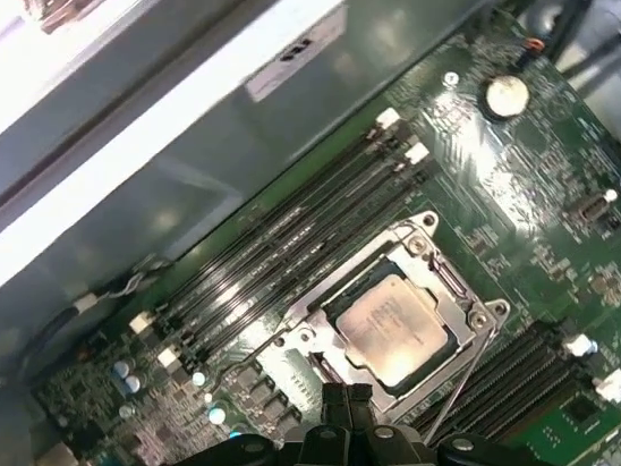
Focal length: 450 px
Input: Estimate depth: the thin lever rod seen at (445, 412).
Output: Its depth is about 22 centimeters.
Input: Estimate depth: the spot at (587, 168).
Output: Its depth is about 22 centimeters.
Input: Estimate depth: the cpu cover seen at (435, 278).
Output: Its depth is about 21 centimeters.
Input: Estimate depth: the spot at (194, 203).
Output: Its depth is about 17 centimeters.
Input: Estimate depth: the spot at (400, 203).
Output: Its depth is about 22 centimeters.
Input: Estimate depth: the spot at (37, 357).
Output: Its depth is about 19 centimeters.
